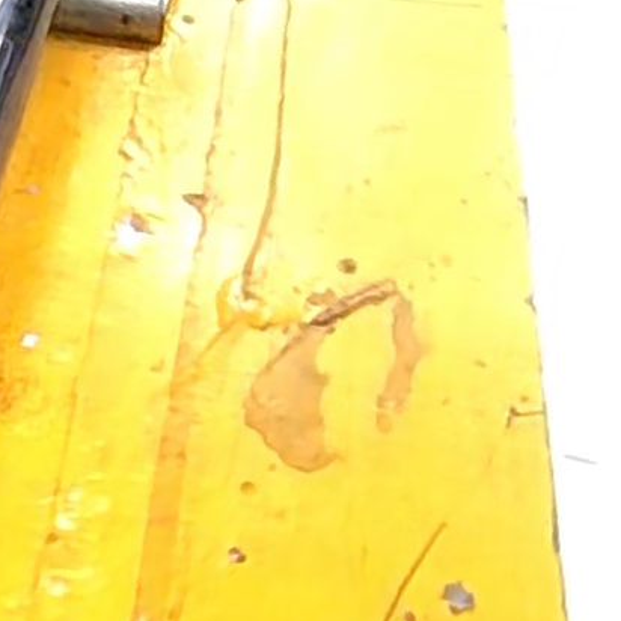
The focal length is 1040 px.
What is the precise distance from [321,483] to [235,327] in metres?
0.025

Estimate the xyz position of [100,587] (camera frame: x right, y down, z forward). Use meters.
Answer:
(-0.026, 0.033, 0.129)

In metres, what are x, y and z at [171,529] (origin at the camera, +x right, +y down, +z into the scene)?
(-0.018, 0.027, 0.134)

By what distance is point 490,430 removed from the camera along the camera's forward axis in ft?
0.483

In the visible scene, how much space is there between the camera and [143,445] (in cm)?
13.9

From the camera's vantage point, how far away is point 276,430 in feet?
0.469

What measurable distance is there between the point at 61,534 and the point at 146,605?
0.014m

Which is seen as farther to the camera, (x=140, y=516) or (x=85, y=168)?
(x=85, y=168)

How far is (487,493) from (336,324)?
3.0 cm

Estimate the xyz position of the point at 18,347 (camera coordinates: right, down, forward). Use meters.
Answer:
(-0.041, 0.005, 0.145)

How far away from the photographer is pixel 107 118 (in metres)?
0.171

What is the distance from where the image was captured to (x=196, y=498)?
0.448 ft

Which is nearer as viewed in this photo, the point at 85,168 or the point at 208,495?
the point at 208,495

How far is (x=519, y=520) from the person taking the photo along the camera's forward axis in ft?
0.462

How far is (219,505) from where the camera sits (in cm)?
13.6

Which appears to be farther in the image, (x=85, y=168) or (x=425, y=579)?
(x=85, y=168)

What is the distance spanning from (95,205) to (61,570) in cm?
5.8

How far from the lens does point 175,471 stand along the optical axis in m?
0.138

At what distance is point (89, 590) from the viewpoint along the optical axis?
0.421 ft
